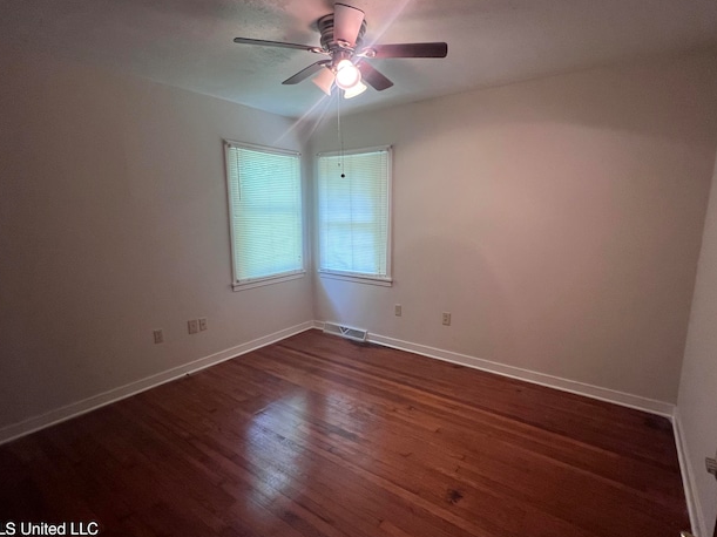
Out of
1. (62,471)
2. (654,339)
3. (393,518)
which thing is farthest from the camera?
(654,339)

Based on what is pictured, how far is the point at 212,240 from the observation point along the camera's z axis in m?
3.25

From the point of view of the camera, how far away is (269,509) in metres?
1.67

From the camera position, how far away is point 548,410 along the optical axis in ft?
8.27

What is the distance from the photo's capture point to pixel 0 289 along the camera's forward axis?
2129mm

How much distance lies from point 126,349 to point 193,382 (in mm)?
584

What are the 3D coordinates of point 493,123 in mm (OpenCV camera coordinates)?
(1111, -1193, 2875)

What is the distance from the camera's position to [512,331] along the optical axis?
299 cm

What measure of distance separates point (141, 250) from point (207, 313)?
2.70 feet

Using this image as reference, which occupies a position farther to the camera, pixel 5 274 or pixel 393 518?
pixel 5 274

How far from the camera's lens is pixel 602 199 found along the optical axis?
250 centimetres

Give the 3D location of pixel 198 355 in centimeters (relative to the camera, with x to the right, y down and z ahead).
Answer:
(-149, 82, 323)

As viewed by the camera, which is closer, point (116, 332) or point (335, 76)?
point (335, 76)

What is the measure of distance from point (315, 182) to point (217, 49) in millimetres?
1987

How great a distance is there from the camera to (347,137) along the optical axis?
3725 millimetres

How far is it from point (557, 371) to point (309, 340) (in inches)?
96.8

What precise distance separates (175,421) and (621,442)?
2.94 meters

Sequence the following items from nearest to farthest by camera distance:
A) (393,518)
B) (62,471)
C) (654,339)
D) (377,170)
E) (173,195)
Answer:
(393,518), (62,471), (654,339), (173,195), (377,170)

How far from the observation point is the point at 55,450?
211 centimetres

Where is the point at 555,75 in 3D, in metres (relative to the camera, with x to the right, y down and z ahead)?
(1.46, -1.42, 2.58)

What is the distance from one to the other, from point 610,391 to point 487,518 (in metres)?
1.67

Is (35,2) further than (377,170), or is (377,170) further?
(377,170)

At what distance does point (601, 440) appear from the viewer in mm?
2189
